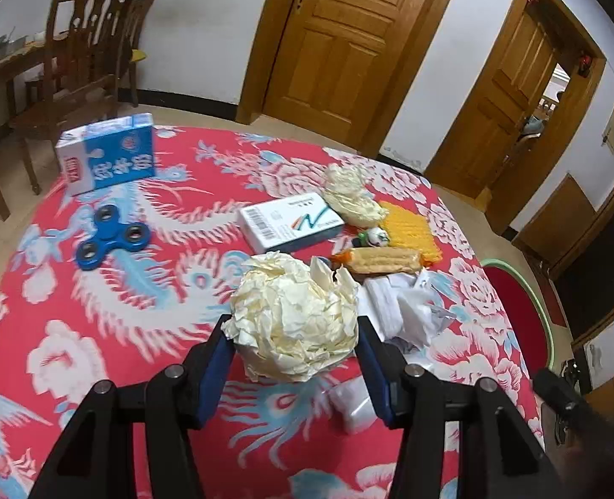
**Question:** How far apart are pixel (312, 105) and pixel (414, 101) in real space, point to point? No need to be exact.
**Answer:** About 29 inches

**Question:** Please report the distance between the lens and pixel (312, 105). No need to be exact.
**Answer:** About 67 inches

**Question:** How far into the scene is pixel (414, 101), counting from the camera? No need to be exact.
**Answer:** About 52 inches

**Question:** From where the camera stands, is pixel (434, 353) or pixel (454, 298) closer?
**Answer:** Pixel (434, 353)

